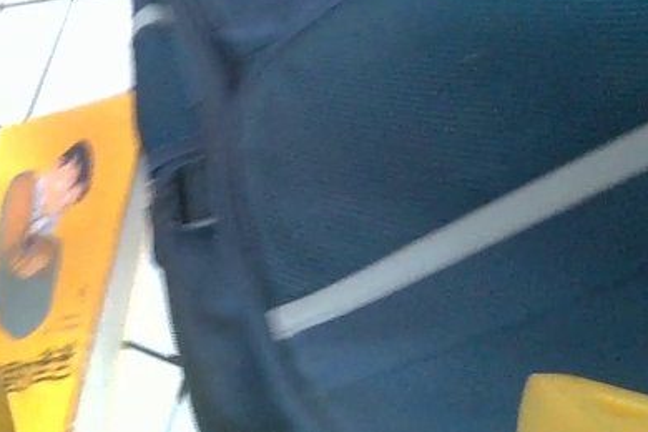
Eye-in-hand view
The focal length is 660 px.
Suppose the yellow book at 37,316 and a cup placed at the exact middle of the image trade positions. Which way does the cup travel, left or right?
=> Left
Splitting the image down the middle and listing items per half, on which half's list, right or left, does the bag at 517,98 appear?
=> Right
